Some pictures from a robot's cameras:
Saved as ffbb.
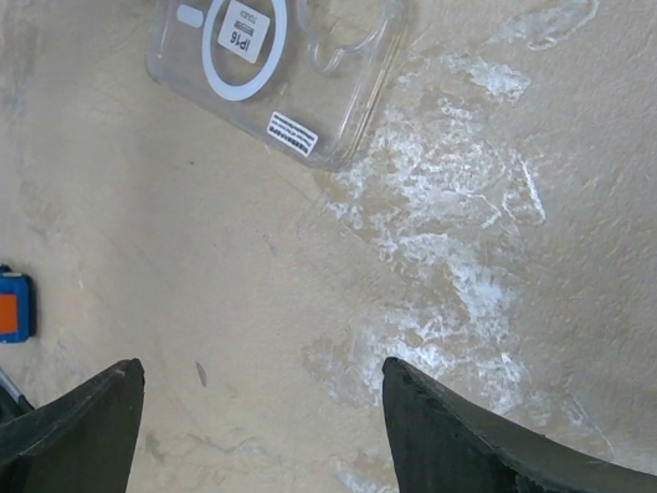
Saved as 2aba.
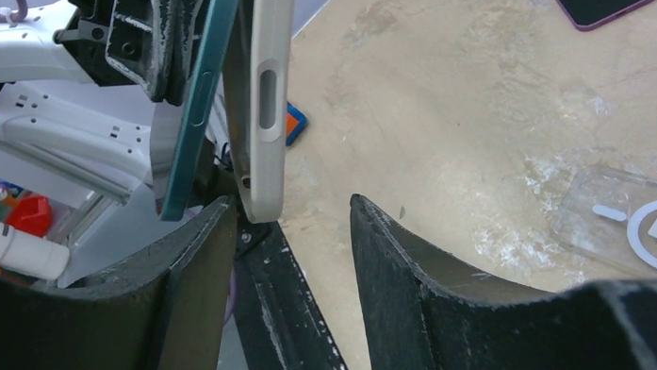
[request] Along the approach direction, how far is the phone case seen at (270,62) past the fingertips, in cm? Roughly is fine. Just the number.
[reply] 2
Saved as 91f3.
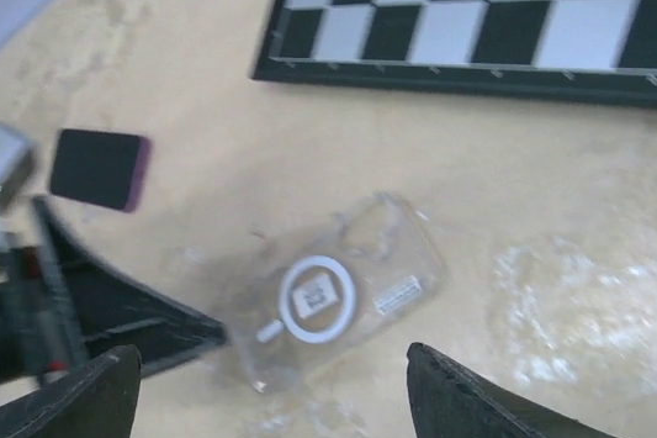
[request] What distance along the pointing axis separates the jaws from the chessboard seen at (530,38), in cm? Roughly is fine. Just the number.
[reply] 20
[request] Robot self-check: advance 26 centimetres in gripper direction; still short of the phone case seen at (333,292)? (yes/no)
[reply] no
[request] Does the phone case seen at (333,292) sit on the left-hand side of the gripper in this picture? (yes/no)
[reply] no
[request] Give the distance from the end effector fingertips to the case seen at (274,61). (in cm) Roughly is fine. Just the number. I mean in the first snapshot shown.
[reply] 16
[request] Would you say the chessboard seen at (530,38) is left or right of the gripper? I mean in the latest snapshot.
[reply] right
